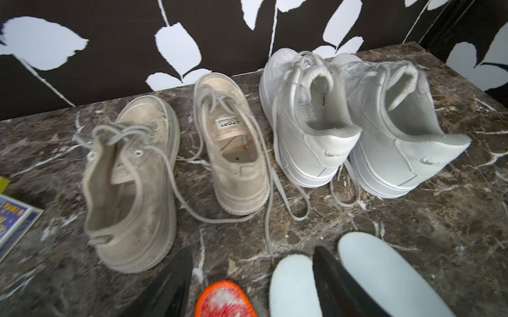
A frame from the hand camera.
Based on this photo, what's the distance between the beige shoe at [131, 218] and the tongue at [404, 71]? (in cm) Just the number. 34.0
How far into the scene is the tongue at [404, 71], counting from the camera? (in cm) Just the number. 21.5
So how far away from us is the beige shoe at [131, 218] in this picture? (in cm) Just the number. 17.1
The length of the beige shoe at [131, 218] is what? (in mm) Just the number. 224
